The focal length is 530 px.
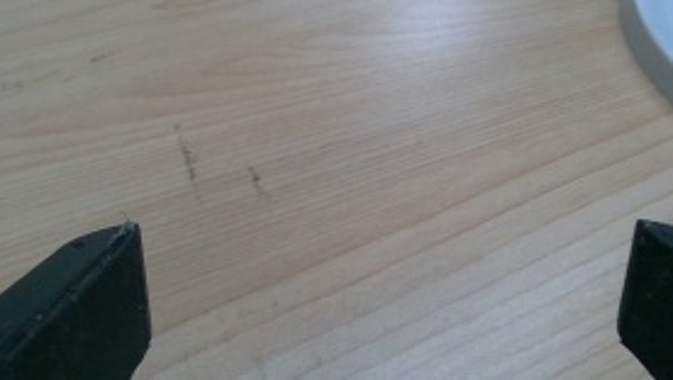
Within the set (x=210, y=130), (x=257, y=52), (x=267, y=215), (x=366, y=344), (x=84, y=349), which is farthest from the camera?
(x=257, y=52)

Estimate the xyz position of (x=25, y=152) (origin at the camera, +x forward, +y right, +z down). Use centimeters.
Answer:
(19.9, -11.8, -1.4)

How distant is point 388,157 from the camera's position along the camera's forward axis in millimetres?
198

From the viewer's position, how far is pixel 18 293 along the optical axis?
0.222 ft

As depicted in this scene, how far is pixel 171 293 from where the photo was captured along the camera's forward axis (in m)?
0.163

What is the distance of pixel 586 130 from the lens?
20.7cm

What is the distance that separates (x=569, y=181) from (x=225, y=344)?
132 millimetres

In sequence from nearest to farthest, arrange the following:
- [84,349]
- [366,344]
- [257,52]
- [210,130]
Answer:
[84,349]
[366,344]
[210,130]
[257,52]

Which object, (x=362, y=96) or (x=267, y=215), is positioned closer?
(x=267, y=215)

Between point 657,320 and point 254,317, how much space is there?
0.107 m

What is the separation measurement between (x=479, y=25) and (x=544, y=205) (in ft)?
0.333

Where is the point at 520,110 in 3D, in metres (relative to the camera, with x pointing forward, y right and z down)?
(0.213, 0.073, -0.031)

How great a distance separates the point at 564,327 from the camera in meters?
0.157

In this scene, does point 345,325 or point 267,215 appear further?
point 267,215

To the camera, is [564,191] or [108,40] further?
[108,40]

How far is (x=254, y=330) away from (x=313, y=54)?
12.8 cm

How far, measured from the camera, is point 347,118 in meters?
0.210

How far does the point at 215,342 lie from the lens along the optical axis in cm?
15.4

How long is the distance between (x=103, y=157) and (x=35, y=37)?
0.286 ft

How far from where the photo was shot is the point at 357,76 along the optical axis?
22.5 cm

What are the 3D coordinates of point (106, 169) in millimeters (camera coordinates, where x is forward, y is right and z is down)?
(194, -85, -8)

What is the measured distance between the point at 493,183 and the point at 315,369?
0.092 metres

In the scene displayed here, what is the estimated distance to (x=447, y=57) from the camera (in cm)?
23.3
